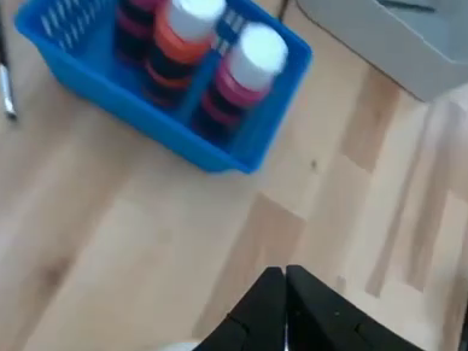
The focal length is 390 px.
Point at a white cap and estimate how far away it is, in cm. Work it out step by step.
Position in the image: (258, 53)
Opposite edges: (243, 85), (273, 29)
Size in the image = sqrt((273 - 243)^2 + (85 - 29)^2) = 64 px
Physical size ≈ 3.3 cm
Distance from the camera = focal length * physical size / size in the image = 390 * 3.3 / 64 = 20.1 cm
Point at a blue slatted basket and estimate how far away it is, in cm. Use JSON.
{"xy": [63, 21], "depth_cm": 23.6}
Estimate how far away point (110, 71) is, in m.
0.275
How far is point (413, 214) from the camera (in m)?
0.364
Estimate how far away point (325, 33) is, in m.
0.366
